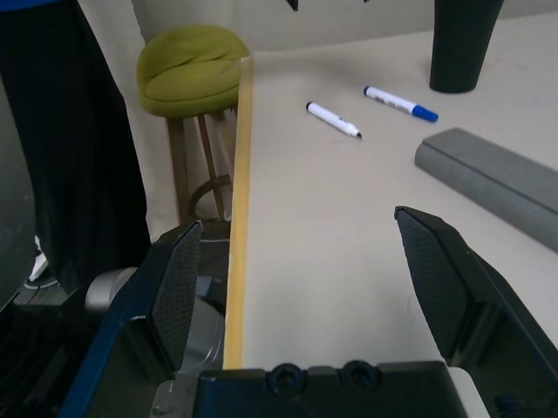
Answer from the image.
How far off is the point at x=472, y=164 from the point at x=426, y=295, in centimetres? Format: JSON

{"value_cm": 24}

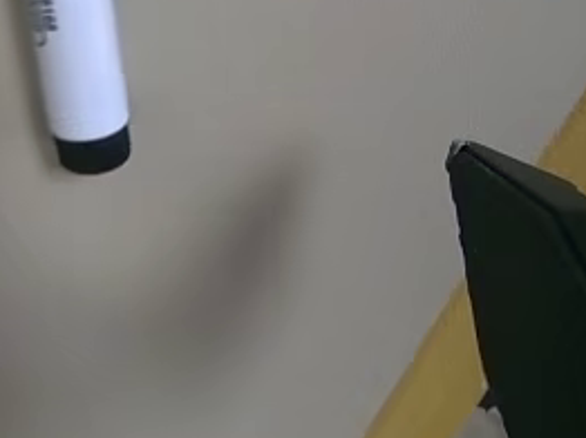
How far off is the point at x=352, y=412 from the point at x=486, y=101, in centimetres? Format: JSON

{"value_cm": 9}

